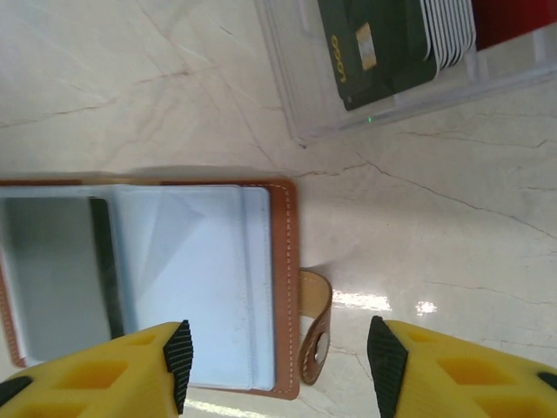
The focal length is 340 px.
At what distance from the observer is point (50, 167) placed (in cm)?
16.3

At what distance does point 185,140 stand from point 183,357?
0.300 feet

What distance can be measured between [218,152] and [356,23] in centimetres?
7.4

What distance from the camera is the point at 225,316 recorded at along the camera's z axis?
152 millimetres

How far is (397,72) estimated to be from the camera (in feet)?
0.280

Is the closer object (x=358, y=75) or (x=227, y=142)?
(x=358, y=75)

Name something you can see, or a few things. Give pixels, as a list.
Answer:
- clear tray [305,113]

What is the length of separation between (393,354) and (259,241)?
0.076m

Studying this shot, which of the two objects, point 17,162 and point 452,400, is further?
point 17,162

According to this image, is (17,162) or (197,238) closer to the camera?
(197,238)

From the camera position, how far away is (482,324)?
0.463 feet

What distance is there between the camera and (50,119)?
157mm

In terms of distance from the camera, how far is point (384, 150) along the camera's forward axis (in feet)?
0.434

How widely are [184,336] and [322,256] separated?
75 millimetres

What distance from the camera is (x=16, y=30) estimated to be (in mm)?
150

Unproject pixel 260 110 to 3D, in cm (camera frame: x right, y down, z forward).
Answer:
(-0.6, -4.0, 13.8)

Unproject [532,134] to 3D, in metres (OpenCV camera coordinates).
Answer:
(0.093, -0.027, 0.122)

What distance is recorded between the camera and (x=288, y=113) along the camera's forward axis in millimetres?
136
